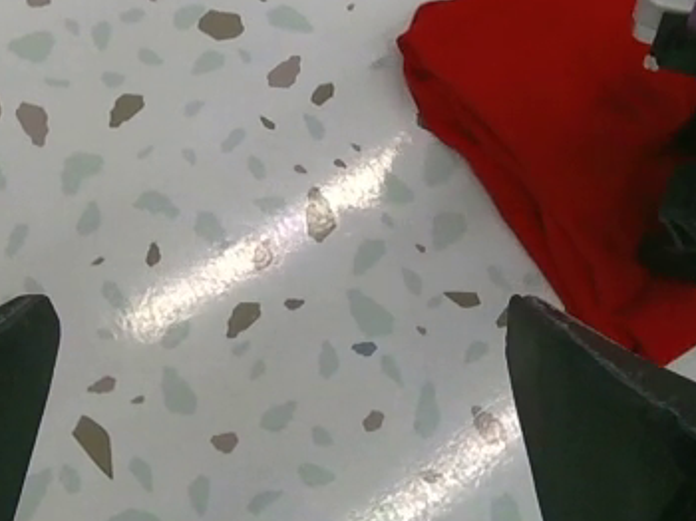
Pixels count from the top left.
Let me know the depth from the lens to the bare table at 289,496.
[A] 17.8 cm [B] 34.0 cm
B
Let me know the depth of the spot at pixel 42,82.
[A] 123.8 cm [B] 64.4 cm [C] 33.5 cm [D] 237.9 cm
C
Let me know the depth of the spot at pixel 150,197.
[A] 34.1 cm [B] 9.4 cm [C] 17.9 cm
A
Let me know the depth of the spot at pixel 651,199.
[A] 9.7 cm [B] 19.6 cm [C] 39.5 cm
C
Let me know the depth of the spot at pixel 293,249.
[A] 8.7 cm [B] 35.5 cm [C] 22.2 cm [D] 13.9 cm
B
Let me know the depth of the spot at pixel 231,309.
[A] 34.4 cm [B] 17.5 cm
A
